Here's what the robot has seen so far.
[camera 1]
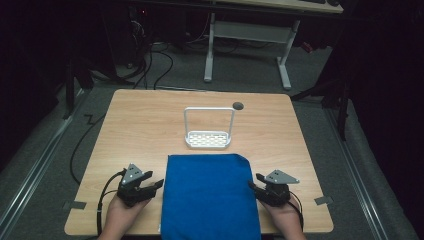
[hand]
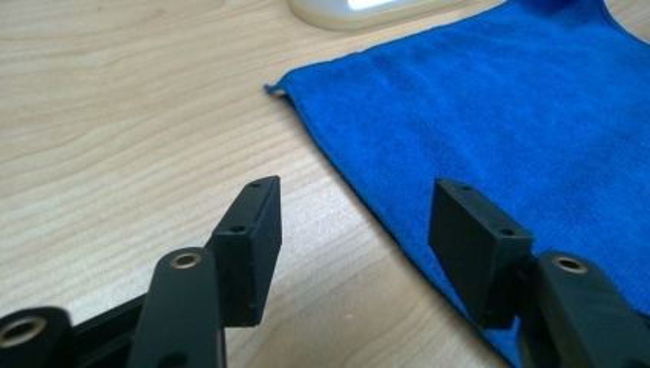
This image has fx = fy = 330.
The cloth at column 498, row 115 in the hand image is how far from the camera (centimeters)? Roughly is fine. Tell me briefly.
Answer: The depth is 19 centimetres.
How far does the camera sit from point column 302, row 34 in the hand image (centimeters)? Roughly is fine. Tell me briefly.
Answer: Approximately 22 centimetres.
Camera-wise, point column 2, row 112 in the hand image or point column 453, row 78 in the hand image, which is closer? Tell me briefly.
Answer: Point column 2, row 112 in the hand image, it seems.
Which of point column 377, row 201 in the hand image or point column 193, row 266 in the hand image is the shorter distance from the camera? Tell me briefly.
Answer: Point column 193, row 266 in the hand image is nearer the lens.
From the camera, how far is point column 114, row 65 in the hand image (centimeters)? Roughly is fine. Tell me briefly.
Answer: Around 18 centimetres.
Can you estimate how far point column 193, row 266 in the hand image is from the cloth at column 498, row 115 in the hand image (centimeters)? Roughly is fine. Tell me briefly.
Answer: That's roughly 19 centimetres.
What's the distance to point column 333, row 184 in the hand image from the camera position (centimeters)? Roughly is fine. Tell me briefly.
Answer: 15 centimetres from the camera.
